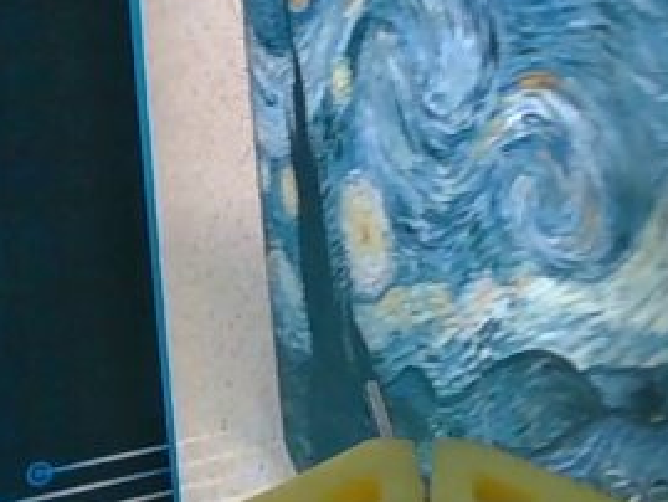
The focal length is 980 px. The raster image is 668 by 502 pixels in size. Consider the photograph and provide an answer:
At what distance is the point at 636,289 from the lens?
11.1 cm

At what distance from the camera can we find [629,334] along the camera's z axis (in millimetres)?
114

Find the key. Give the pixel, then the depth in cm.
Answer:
(381, 416), 18.6 cm

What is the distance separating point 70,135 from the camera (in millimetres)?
754

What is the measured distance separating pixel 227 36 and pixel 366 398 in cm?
34.5

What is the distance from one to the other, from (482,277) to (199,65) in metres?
0.436

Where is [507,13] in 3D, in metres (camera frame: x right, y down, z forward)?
(0.023, -0.032, 0.127)

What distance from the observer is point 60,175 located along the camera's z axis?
75.5 centimetres

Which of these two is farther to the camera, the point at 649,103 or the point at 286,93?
the point at 286,93

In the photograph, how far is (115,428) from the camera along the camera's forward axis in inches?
31.15

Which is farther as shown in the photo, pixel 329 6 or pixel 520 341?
pixel 329 6

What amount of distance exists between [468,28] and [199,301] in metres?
0.491

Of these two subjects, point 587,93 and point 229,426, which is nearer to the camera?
point 587,93

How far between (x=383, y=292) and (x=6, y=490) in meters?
0.660

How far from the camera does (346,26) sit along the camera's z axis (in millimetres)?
178

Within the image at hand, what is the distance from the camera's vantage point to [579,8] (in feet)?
0.371

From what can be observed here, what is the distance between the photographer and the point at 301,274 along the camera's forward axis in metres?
0.217

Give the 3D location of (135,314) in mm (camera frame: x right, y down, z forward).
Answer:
(-154, 47, 787)
